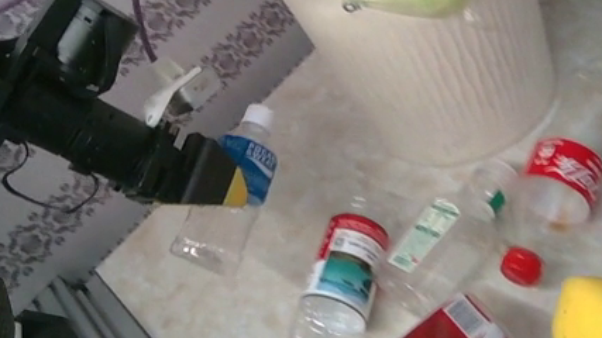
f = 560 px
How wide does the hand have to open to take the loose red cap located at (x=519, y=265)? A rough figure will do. approximately 30 millimetres
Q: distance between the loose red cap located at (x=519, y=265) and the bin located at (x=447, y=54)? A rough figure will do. approximately 191 millimetres
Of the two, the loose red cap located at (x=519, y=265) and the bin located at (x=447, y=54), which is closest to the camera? the loose red cap
